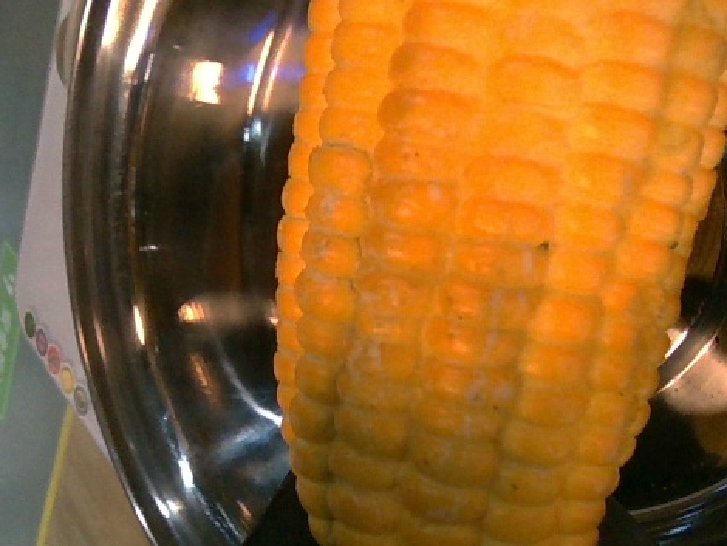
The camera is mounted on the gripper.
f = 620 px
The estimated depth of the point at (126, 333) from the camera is 17.8 cm.
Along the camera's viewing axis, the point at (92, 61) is 15.8 cm out.
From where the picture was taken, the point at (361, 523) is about 6.3 cm away.
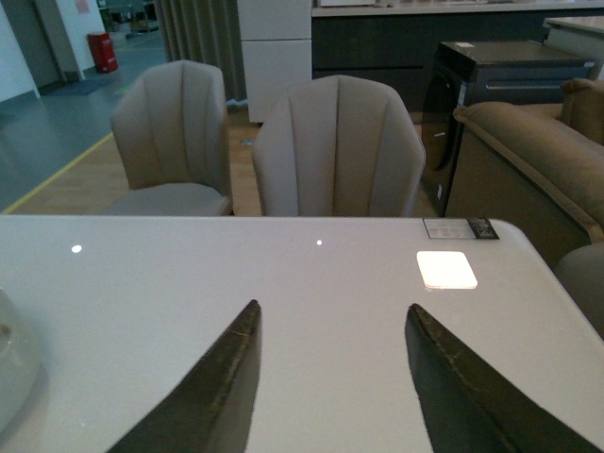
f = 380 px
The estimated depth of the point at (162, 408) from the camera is 6.4 cm.
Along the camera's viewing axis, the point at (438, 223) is 80.8 cm out.
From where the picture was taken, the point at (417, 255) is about 71.3 cm away.
